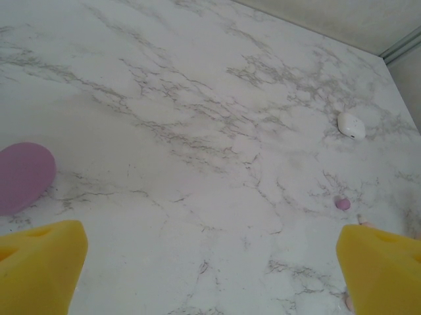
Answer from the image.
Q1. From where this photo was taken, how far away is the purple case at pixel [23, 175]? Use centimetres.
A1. It's 19.1cm away.

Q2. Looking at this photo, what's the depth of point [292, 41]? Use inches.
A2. Its depth is about 20.2in.

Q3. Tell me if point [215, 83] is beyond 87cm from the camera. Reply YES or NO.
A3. NO

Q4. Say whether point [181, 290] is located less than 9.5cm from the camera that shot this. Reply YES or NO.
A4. NO

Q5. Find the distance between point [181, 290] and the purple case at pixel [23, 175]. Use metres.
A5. Estimated: 0.164m.

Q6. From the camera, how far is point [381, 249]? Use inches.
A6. That's 2.9in.

